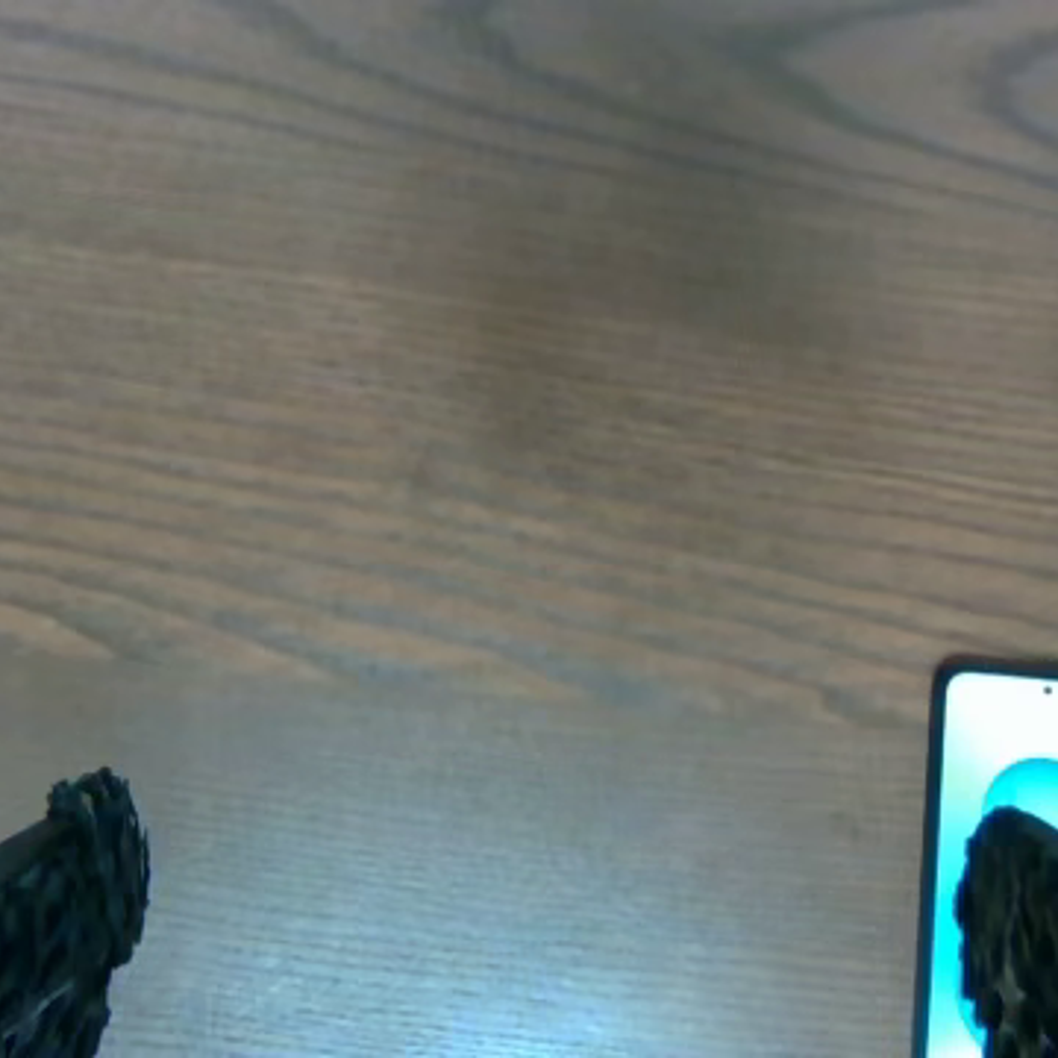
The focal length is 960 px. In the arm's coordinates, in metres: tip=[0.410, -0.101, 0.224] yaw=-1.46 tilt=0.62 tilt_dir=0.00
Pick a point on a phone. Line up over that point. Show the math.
Phone: pixel (1038, 747)
Where the gripper would land: (493, 740)
Error right in the picture ≈ 0.186 m
Error up in the picture ≈ -0.003 m
Picture right, in the arm's axes = (cos(yaw), sin(yaw)) = (cos(-1.46), sin(-1.46)) = (0.111, -0.994)
Picture up, in the arm's axes = (-sin(yaw), cos(yaw)) = (0.994, 0.111)
Move = error right * picture right + error up * picture up = 0.186 * (0.111, -0.994) + (-0.003) * (0.994, 0.111) = (0.018, -0.185) m
Target = tip + move = (0.410, -0.101) + (0.018, -0.185) = (0.428, -0.286) m
Length of the move = sqrt(0.018^2 + (-0.185)^2) = 0.186 m
Lined up before the move (within 0.02 m)? 0.186 >= 0.02, so no
